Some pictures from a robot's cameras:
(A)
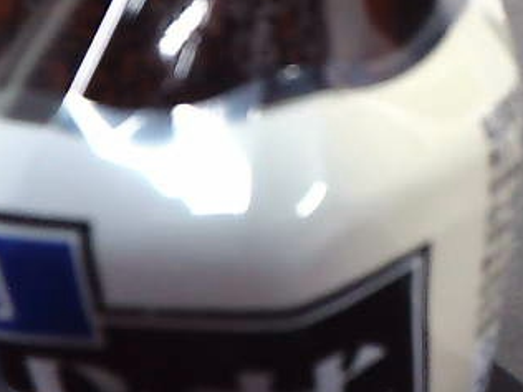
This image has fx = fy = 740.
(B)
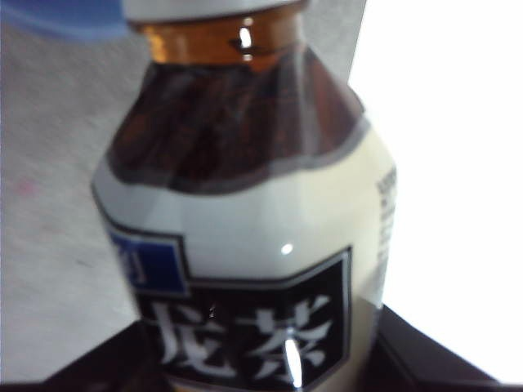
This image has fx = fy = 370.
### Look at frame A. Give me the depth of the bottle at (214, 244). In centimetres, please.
5

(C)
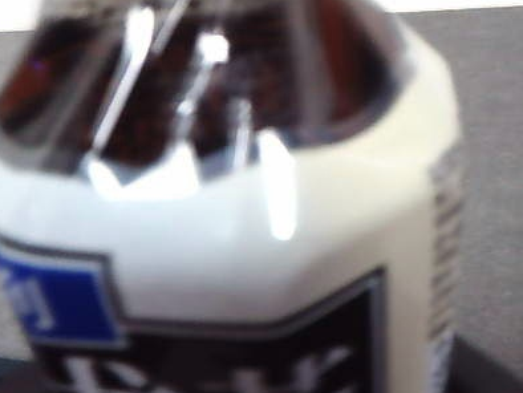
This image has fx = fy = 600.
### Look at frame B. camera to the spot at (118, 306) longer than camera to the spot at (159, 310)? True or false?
True.

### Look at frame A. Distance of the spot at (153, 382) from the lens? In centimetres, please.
6

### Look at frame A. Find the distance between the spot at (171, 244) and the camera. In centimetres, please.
5

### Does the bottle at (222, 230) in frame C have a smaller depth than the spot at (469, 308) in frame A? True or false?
True.

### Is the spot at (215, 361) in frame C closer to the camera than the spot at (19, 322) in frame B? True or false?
True.

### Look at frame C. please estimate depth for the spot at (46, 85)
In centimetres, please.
7

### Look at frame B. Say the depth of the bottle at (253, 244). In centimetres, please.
5

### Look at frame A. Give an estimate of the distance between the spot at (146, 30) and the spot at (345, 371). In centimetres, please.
3

